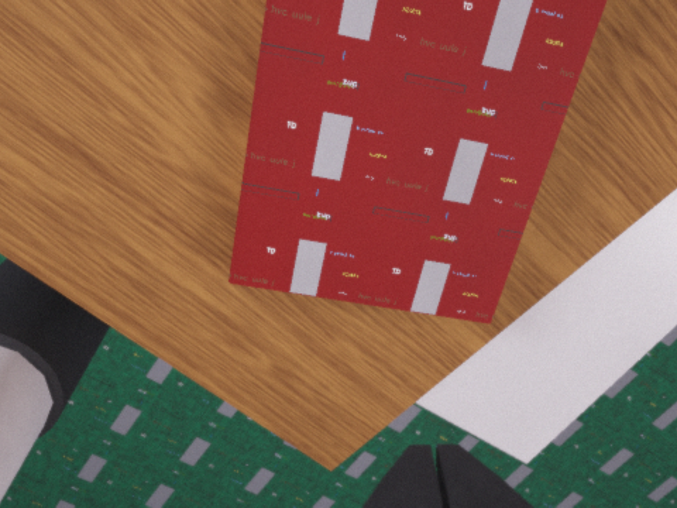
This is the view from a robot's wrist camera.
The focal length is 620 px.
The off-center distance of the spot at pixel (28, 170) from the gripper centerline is 19.0 cm to the left.
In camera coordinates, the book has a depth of 31.3 cm.
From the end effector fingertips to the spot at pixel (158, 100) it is 26.7 cm.
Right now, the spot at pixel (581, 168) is 27.8 cm from the gripper tips.
